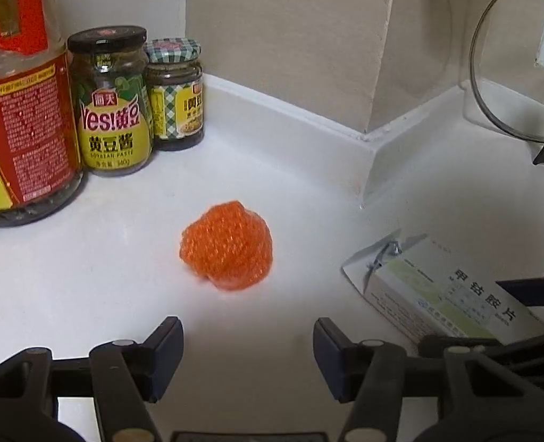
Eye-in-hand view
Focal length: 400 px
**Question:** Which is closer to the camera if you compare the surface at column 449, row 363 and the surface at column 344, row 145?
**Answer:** surface at column 449, row 363

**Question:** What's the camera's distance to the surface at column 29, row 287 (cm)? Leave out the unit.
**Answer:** 22.3

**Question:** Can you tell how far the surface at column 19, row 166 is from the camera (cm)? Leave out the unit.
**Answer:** 23.7

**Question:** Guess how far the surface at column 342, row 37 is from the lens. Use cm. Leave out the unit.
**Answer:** 28.4

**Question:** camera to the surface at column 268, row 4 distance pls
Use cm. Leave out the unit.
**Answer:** 31.1

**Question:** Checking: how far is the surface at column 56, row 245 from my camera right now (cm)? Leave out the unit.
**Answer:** 25.7

